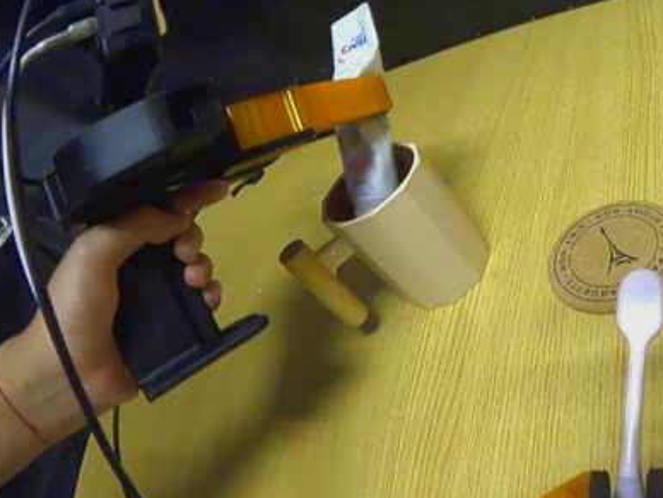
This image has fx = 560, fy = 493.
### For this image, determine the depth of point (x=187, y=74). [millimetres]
818 mm.

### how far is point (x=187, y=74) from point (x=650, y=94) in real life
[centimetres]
They're about 68.7 cm apart.

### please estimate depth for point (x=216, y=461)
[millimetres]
Approximately 452 mm.

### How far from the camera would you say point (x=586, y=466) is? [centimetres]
It's 23.0 cm away.

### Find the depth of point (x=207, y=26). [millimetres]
Maybe 756 mm.

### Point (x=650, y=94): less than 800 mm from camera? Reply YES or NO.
YES

